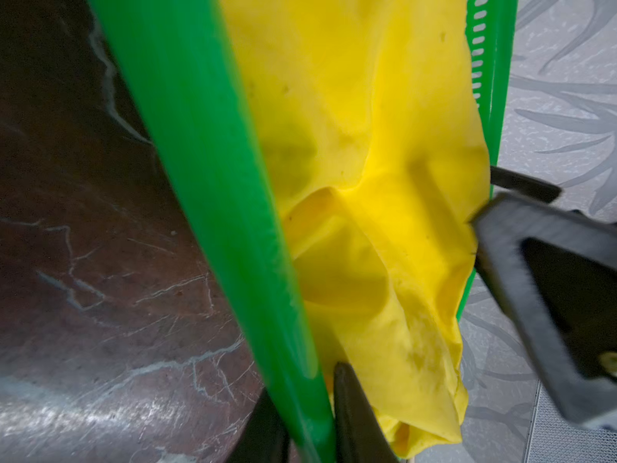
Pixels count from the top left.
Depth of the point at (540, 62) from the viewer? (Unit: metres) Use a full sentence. Along the camera's viewing axis, the point at (540, 62) is 0.361 metres out.
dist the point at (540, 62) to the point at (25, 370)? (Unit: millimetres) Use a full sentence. Measured point to point, the point at (540, 62) and the point at (25, 370) are 576 millimetres apart.
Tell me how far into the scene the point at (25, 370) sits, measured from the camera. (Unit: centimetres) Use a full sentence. The point at (25, 370) sits 9.8 centimetres from the camera.
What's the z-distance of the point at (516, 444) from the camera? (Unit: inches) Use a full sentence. The point at (516, 444) lies at roughly 24.8 inches from the camera.
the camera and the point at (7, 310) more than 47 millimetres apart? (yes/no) yes
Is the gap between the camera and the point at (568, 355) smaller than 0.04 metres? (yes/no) no
